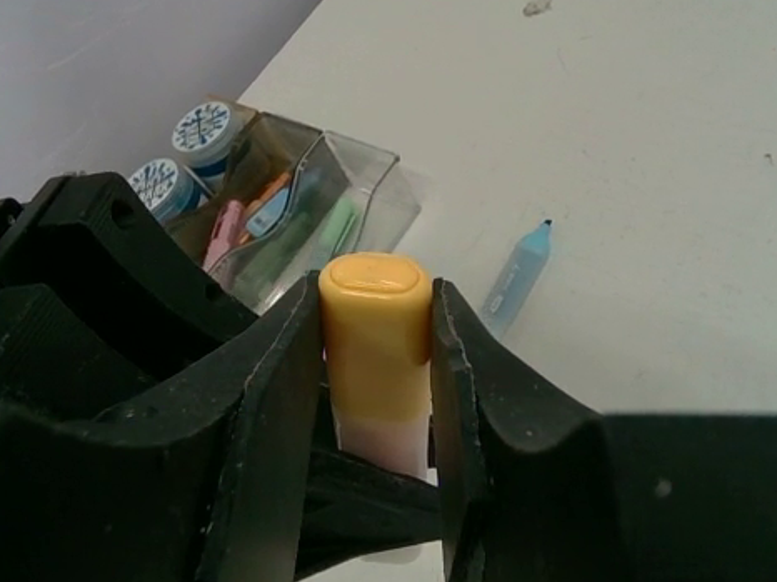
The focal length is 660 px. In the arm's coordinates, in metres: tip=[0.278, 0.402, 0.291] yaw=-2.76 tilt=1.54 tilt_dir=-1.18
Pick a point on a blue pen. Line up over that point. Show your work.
Blue pen: pixel (516, 274)
Where the gripper would land: (378, 297)
Gap right in the image ≈ -0.011 m, ignoring height (the point only appears right of the landing spot because of the viewpoint)
Gap up in the image ≈ 0.168 m
Image right, in the arm's axes = (cos(yaw), sin(yaw)) = (cos(-2.76), sin(-2.76)) = (-0.928, -0.372)
Image up, in the arm's axes = (-sin(yaw), cos(yaw)) = (0.372, -0.928)
Move = gap right × image right + gap up × image up = -0.011 × (-0.928, -0.372) + 0.168 × (0.372, -0.928) = (0.073, -0.152) m
New position = tip + move = (0.278, 0.402) + (0.073, -0.152) = (0.351, 0.250) m
Distance to move = √(0.073² + (-0.152)²) = 0.169 m
Lined up before the move (within 0.02 m)? 0.169 ≥ 0.02, so no
